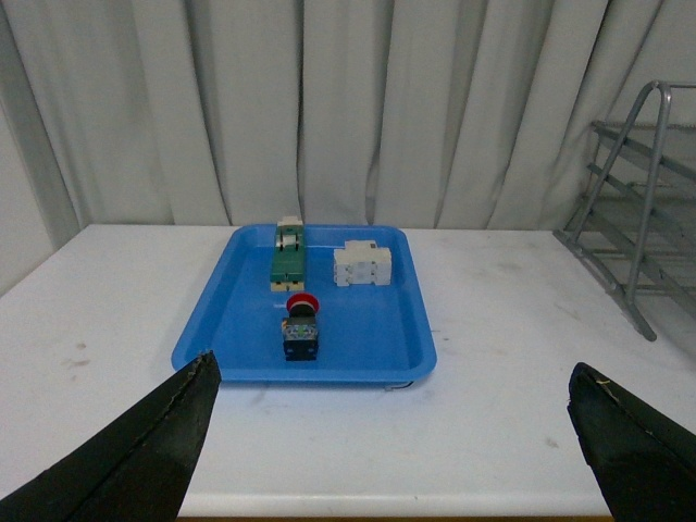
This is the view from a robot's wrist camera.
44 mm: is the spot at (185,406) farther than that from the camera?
Yes
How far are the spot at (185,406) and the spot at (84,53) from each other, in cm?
The 3D distance between the spot at (185,406) and the spot at (84,53) comes to 68.4 cm.
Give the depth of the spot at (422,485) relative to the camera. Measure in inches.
The spot at (422,485) appears at a camera distance of 13.6 in.
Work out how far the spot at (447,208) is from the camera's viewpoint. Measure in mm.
The range from the camera to the spot at (447,208) is 706 mm.
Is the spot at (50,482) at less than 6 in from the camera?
Yes
